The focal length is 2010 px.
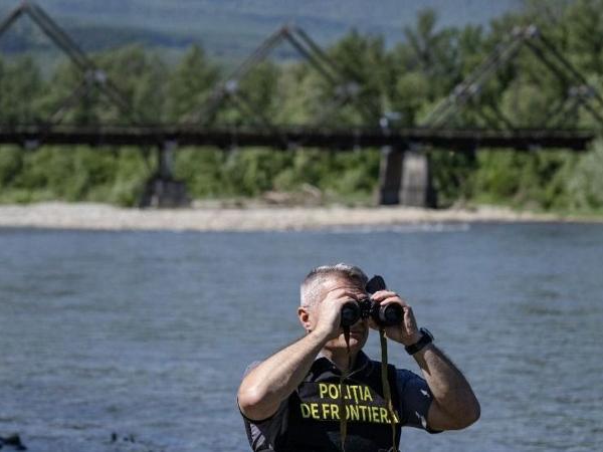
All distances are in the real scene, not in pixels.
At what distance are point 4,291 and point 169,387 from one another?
2156 cm

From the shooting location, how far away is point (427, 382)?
25.7 feet

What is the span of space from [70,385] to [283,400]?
66.2 ft

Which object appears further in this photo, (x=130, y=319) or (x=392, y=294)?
(x=130, y=319)

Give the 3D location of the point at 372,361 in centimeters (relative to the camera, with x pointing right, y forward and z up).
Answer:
(29, 811, -55)

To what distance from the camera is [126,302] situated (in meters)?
44.7

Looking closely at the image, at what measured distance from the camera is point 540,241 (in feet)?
248

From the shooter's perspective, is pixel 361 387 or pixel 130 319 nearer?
pixel 361 387

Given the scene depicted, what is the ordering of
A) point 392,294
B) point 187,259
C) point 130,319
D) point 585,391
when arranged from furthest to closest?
point 187,259 > point 130,319 > point 585,391 > point 392,294

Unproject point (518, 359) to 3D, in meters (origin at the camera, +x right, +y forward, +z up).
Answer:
(3.47, 32.28, -2.14)

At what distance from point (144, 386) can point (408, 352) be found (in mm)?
20030

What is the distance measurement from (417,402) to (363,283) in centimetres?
62

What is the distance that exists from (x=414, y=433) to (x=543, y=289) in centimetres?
2653

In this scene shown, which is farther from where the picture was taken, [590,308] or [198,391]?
[590,308]

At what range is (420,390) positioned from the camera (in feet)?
26.1

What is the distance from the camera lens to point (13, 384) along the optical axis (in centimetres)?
2756

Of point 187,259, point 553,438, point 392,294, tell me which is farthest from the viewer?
point 187,259

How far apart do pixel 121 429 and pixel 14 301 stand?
22.3 metres

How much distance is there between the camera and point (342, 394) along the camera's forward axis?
781 cm

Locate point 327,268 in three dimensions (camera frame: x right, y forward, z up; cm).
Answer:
(10, 768, -16)

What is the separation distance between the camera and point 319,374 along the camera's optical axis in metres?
7.84

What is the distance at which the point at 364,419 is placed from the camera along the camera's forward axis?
7.84 m

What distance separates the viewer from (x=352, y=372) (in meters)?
7.89
